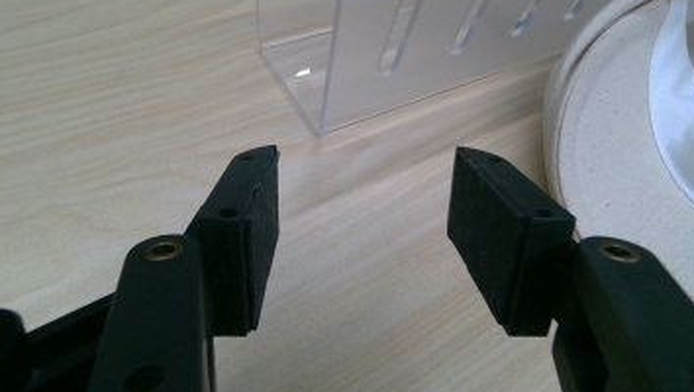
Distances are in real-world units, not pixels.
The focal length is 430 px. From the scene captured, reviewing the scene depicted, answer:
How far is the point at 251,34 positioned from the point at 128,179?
0.10 meters

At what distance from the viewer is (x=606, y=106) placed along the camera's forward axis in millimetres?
181

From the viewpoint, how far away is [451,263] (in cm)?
16.4

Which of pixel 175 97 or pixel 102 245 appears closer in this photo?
pixel 102 245

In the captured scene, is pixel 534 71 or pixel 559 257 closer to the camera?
pixel 559 257

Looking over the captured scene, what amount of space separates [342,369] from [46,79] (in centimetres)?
17.4

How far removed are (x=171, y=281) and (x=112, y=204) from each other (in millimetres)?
110

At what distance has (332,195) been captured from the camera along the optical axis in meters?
0.17

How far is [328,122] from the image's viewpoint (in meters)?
0.18

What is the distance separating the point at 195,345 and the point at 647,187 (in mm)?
195

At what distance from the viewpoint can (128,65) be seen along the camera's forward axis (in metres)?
0.19

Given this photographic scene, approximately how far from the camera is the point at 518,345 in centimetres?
15.1

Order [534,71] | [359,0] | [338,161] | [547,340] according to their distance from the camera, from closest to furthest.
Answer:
[359,0]
[547,340]
[338,161]
[534,71]

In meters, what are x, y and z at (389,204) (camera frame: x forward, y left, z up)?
(0.174, -0.017, -0.003)

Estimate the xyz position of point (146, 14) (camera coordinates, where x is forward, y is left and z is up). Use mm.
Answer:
(213, 104, 93)

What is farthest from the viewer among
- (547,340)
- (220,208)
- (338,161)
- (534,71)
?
(534,71)

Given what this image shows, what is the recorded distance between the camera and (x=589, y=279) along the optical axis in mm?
70

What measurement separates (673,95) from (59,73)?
10.66 inches

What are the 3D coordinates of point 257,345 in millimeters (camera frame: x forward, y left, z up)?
(137, 29, -48)

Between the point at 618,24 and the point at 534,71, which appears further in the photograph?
the point at 534,71

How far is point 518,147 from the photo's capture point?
0.664 feet

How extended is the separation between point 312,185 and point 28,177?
10.7 centimetres

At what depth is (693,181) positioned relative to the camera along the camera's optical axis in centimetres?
18.3
